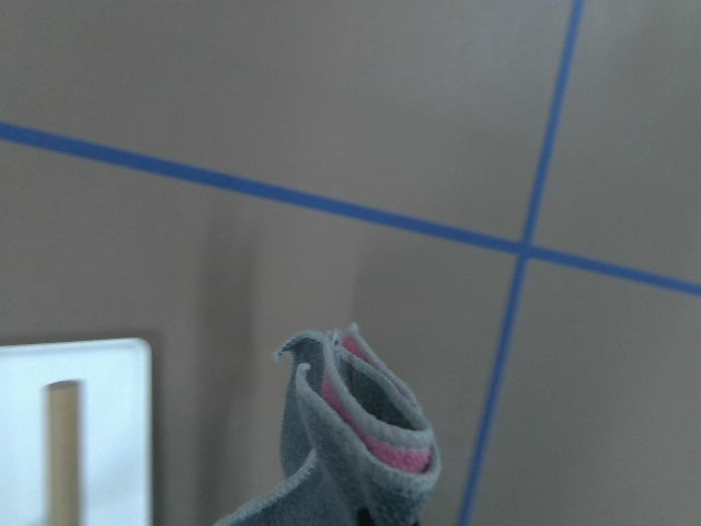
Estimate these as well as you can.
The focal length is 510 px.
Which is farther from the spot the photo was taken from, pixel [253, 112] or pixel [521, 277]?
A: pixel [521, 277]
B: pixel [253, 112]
A

